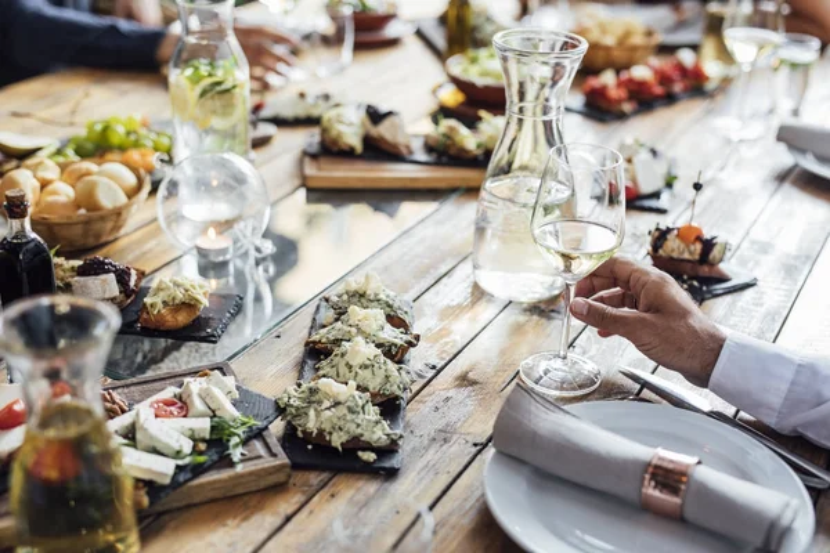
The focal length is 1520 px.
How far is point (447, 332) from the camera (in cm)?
146.8
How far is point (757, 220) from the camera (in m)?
1.760
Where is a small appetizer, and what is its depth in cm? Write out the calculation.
Location: (336, 416)
Edges: (280, 396), (400, 440)
Apparent size = sqrt((400 - 280)**2 + (440 - 396)**2) = 128 px
Real size ~ 10.6 cm
Distance from the camera = focal length * real size / apparent size = 1520 * 10.6 / 128 = 125.9 cm
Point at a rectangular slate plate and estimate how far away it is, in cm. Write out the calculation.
Location: (386, 156)
Edges: (306, 147), (487, 162)
Apparent size = sqrt((487 - 306)**2 + (162 - 147)**2) = 182 px
Real size ~ 22.2 cm
Distance from the camera = focal length * real size / apparent size = 1520 * 22.2 / 182 = 185.4 cm
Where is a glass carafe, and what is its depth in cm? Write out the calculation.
Location: (523, 162)
Edges: (504, 297), (540, 29)
Apparent size = sqrt((540 - 504)**2 + (297 - 29)**2) = 270 px
Real size ~ 27.1 cm
Distance from the camera = focal length * real size / apparent size = 1520 * 27.1 / 270 = 152.6 cm
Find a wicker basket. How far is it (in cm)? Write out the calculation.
Location: (90, 223)
Edges: (44, 239), (148, 194)
Apparent size = sqrt((148 - 44)**2 + (239 - 194)**2) = 113 px
Real size ~ 11.7 cm
Distance from the camera = focal length * real size / apparent size = 1520 * 11.7 / 113 = 157.4 cm
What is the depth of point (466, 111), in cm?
205.9
